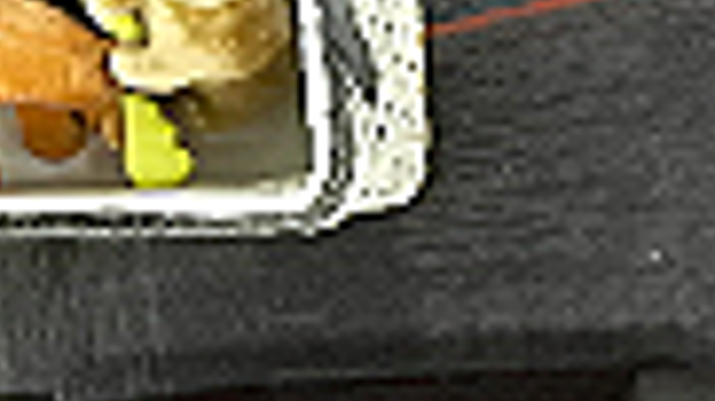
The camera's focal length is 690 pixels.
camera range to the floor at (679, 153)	17.2 inches
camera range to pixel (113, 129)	17.2 inches
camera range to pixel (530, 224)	18.3 inches
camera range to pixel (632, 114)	17.4 inches
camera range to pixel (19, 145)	19.9 inches
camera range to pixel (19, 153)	19.9 inches
